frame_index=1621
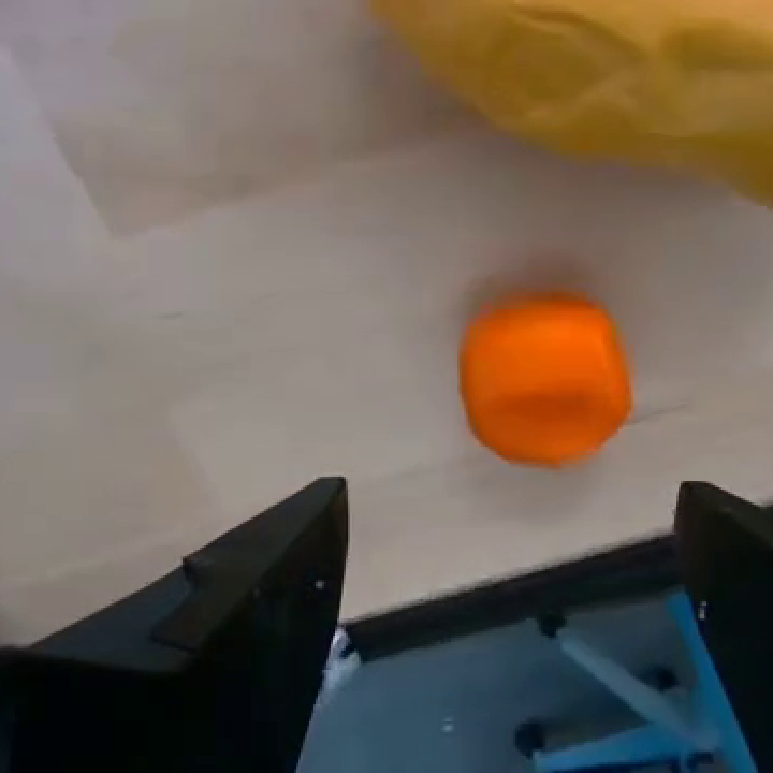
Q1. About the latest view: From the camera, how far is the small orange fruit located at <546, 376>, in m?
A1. 0.165

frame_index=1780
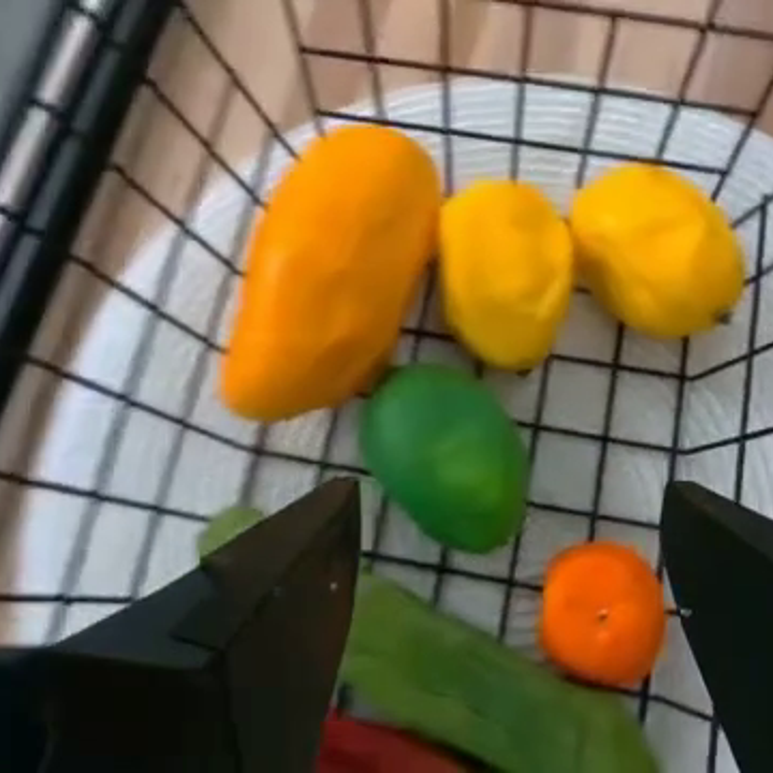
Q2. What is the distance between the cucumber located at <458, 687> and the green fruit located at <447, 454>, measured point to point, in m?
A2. 0.070

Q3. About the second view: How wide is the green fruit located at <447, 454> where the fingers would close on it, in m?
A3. 0.064

